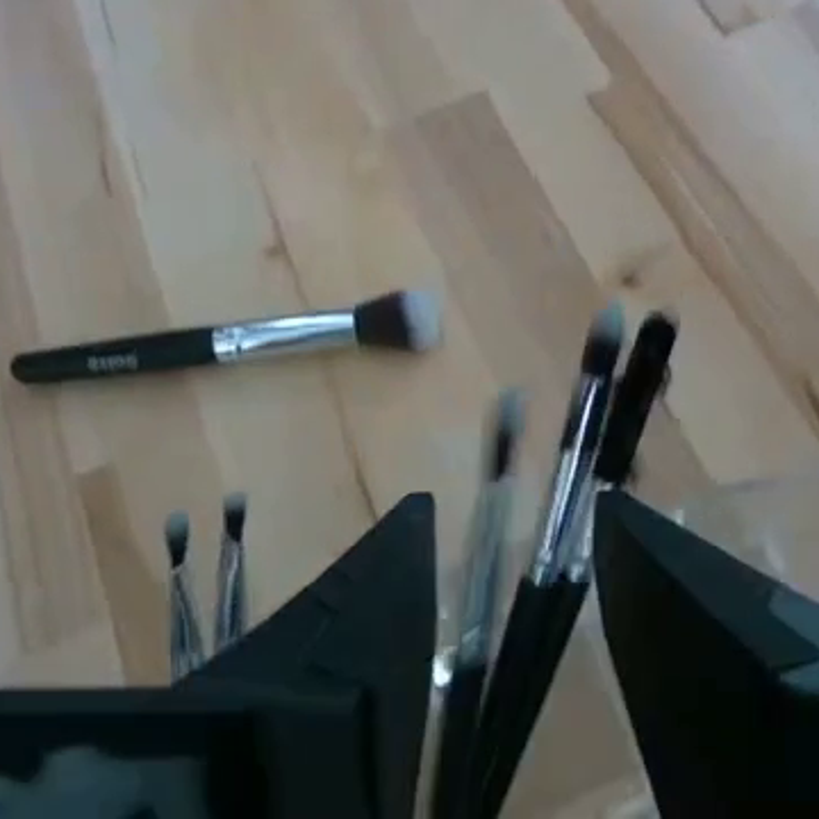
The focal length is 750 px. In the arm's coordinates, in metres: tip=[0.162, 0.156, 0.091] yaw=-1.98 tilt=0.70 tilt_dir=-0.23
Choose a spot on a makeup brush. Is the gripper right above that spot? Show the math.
Makeup brush: at (394, 321)
Going straight down, the gripper lands at: (551, 591)
Gap right in the picture ≈ -0.046 m
Gap up in the picture ≈ 0.080 m
Picture right, in the arm's axes = (cos(yaw), sin(yaw)) = (cos(-1.98), sin(-1.98)) = (-0.398, -0.917)
Picture up, in the arm's axes = (-sin(yaw), cos(yaw)) = (0.917, -0.398)
Move = gap right × picture right + gap up × picture up = -0.046 × (-0.398, -0.917) + 0.080 × (0.917, -0.398) = (0.092, 0.010) m
New position = tip + move = (0.162, 0.156) + (0.092, 0.010) = (0.254, 0.166) m
Length of the move = √(0.092² + 0.010²) = 0.093 m
Lined up (within 0.02 m)? 0.093 ≥ 0.02, so no
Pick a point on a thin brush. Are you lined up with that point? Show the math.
Thin brush: at (185, 640)
Going straight down, the gripper lands at: (551, 591)
Gap right in the picture ≈ -0.106 m
Gap up in the picture ≈ -0.014 m
Picture right, in the arm's axes = (cos(yaw), sin(yaw)) = (cos(-1.98), sin(-1.98)) = (-0.398, -0.917)
Picture up, in the arm's axes = (-sin(yaw), cos(yaw)) = (0.917, -0.398)
Move = gap right × picture right + gap up × picture up = -0.106 × (-0.398, -0.917) + (-0.014) × (0.917, -0.398) = (0.029, 0.103) m
New position = tip + move = (0.162, 0.156) + (0.029, 0.103) = (0.191, 0.259) m
Length of the move = √(0.029² + 0.103²) = 0.107 m
Lined up (within 0.02 m)? 0.107 ≥ 0.02, so no
